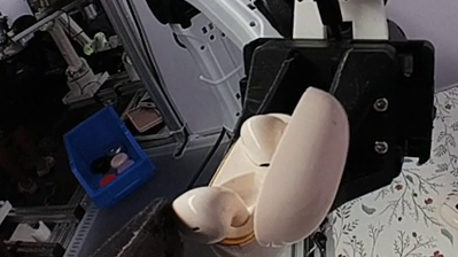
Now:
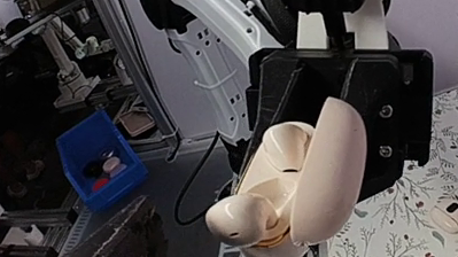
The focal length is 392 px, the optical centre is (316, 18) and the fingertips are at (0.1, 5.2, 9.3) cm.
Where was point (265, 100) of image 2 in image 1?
[253, 91]
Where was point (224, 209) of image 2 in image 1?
[188, 202]
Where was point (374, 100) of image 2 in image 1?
[366, 92]
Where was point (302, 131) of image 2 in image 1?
[283, 123]
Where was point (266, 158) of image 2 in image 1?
[244, 151]
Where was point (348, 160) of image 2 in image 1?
[323, 154]
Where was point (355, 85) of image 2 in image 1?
[346, 76]
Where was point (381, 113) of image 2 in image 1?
[375, 106]
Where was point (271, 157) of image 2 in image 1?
[248, 150]
